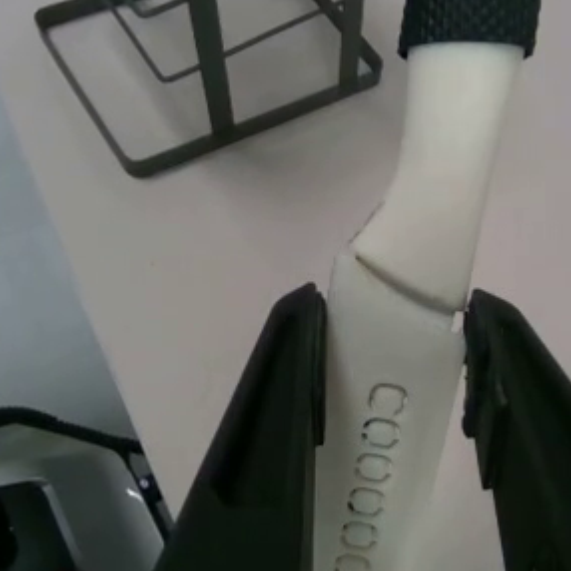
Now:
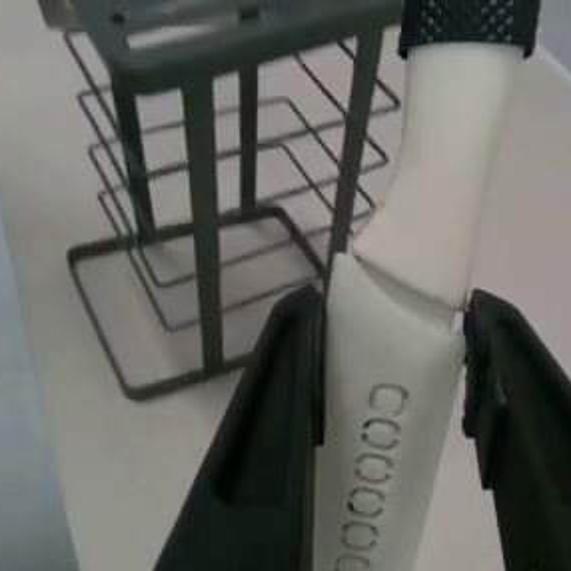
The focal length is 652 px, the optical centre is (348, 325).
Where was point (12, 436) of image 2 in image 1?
[36, 277]
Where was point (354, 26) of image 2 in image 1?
out of view
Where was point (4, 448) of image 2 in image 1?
[30, 289]
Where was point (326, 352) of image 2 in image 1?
on the gripper
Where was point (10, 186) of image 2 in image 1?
out of view
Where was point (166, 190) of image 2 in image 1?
out of view
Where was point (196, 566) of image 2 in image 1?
on the gripper
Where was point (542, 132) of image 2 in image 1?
out of view
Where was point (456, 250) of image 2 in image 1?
moved
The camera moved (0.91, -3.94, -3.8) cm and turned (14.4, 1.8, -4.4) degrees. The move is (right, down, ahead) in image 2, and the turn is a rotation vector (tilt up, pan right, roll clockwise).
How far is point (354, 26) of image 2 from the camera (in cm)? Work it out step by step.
Match in image 1: out of view, so can't triangulate
Estimated depth ≈ 24.8 cm
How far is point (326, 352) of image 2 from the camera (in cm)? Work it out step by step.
Match in image 1: it moves with the camera, so can't triangulate
Estimated depth ≈ 10.8 cm
